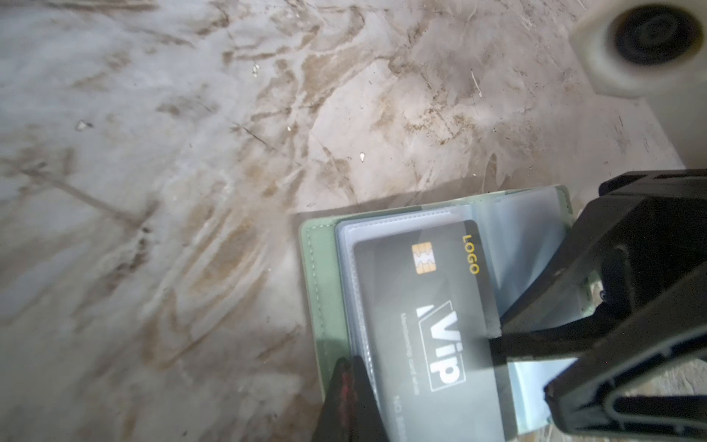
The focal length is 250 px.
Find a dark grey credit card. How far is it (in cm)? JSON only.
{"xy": [431, 314], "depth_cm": 9.7}
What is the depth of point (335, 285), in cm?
9.7
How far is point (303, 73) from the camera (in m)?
0.118
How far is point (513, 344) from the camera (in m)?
0.101
